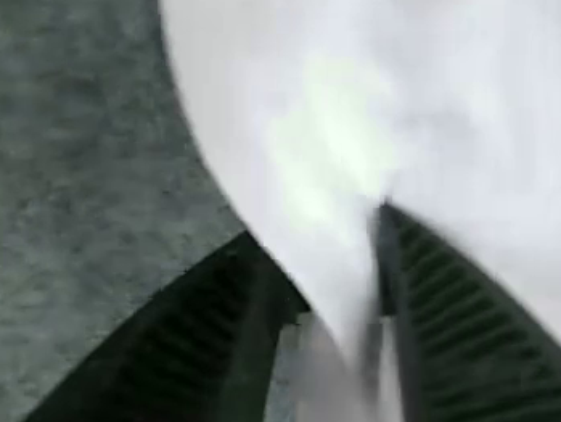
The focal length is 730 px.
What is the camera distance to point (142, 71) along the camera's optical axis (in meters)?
0.109

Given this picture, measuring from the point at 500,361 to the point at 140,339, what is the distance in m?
0.047

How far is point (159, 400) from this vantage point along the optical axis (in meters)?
0.093

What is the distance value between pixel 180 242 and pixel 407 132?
1.71 inches

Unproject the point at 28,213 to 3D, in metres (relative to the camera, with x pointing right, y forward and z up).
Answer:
(-0.042, 0.127, 0.000)

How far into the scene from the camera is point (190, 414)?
0.296 ft

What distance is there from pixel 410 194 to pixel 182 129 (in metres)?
0.037

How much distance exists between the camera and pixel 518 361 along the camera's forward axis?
0.303 ft

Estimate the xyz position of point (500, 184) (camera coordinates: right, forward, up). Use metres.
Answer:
(0.034, 0.110, 0.004)

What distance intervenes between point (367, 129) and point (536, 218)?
31 millimetres

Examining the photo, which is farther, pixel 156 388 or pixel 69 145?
pixel 69 145

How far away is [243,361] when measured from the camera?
102mm

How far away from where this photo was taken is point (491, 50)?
3.89 inches

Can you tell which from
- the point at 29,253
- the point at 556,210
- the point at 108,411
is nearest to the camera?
the point at 108,411

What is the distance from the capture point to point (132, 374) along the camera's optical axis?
3.82 inches

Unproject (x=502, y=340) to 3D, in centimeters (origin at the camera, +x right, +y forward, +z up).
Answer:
(2.9, 9.5, -1.7)

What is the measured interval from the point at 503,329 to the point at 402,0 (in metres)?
0.046

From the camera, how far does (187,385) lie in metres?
0.095

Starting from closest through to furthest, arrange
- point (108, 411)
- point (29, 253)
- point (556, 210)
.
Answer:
point (108, 411), point (556, 210), point (29, 253)

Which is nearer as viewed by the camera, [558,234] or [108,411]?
[108,411]

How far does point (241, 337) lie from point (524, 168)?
49mm

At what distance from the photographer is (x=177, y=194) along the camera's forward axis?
12.1 cm

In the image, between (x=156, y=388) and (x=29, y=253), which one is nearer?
(x=156, y=388)
